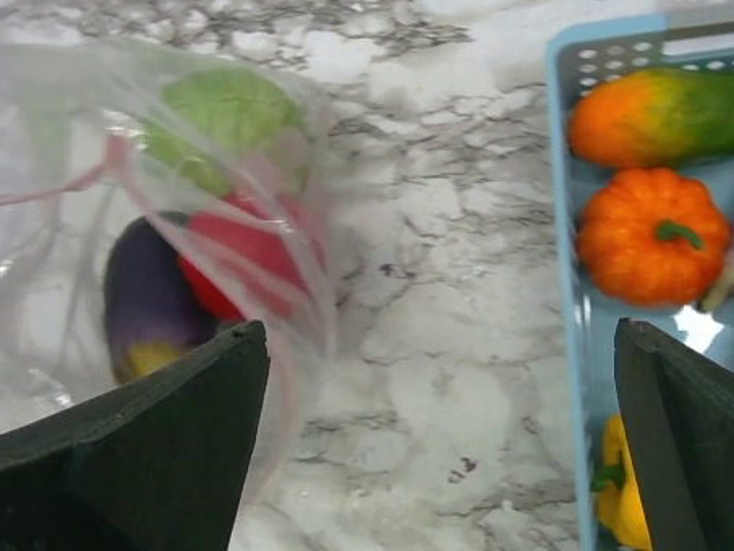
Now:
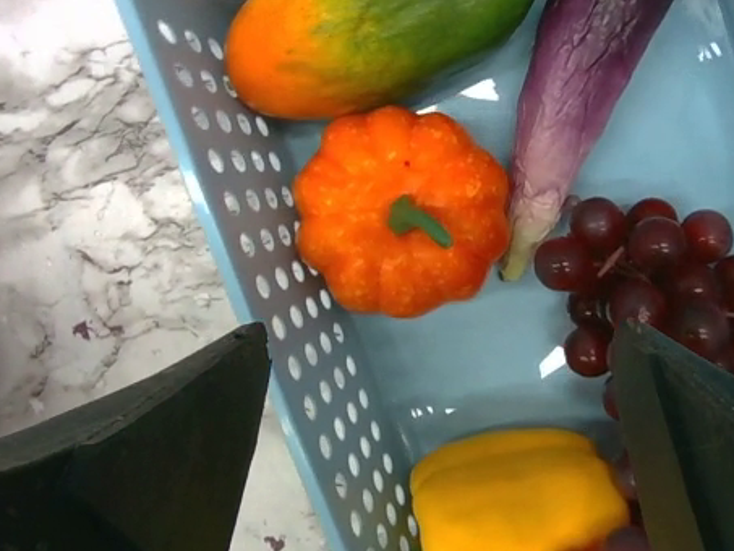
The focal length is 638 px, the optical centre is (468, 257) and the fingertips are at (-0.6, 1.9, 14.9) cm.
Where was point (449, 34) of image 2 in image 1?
[721, 134]
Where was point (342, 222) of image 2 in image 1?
[625, 225]
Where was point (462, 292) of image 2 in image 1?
[689, 292]
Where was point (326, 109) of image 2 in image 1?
[625, 160]
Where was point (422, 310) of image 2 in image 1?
[658, 296]
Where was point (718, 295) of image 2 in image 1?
out of view
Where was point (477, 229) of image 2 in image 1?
[710, 253]
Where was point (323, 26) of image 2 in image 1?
[652, 107]
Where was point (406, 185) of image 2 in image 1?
[671, 213]
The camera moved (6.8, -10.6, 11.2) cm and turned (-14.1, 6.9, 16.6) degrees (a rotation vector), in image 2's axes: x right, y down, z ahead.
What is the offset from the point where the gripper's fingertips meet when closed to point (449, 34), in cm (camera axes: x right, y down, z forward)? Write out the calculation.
Match in image 1: (721, 134)
Lens distortion: small
With the camera's turn undone = (721, 134) rotated by (14.1, -6.9, -16.6) degrees = (585, -93)
Disparity in x = 585 - 449 = 136 px
Pixels from centre = 585 - 468 = 117 px
Depth = (focal length * move right - pixels from centre * move ahead) / disparity = (638 * 6.8 - 117 * 11.2) / 136 = (4338.4 - 1310.4) / 136 = 3028 / 136 = 22.3 cm
Right of the camera = (x - centre x) * depth / focal length = (449 - 468) * 22.3 / 638 = -0.7 cm
Down from the camera = (y - centre y) * depth / focal length = (34 - 257) * 22.3 / 638 = -7.8 cm
From the fingertips = (right, down, depth) - fingertips = (-0.7, -7.8, 22.3) - (-0.6, 1.9, 14.9) = (-0.1, -9.7, 7.4) cm
Is that point where the fingertips would close? no
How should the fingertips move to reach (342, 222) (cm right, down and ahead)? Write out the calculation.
Match in image 1: (625, 225)
Lens distortion: small
With the camera's turn undone = (625, 225) rotated by (14.1, -6.9, -16.6) degrees = (513, 32)
Disparity in y = 32 - 222 = -190 px
Pixels from centre = 32 - 257 = -225 px
Depth = (focal length * move down - pixels from centre * move ahead) / disparity = (638 * (-10.6) - (-225) * 11.2) / (-190) = (-6762.8 - (-2520)) / (-190) = -4242.8 / (-190) = 22.3 cm
Right of the camera = (x - centre x) * depth / focal length = (342 - 468) * 22.3 / 638 = -4.4 cm
Down from the camera = (y - centre y) * depth / focal length = (222 - 257) * 22.3 / 638 = -1.2 cm
From the fingertips = (right, down, depth) - fingertips = (-4.4, -1.2, 22.3) - (-0.6, 1.9, 14.9) = (-3.8, -3.1, 7.4) cm
Is that point where the fingertips would close? no
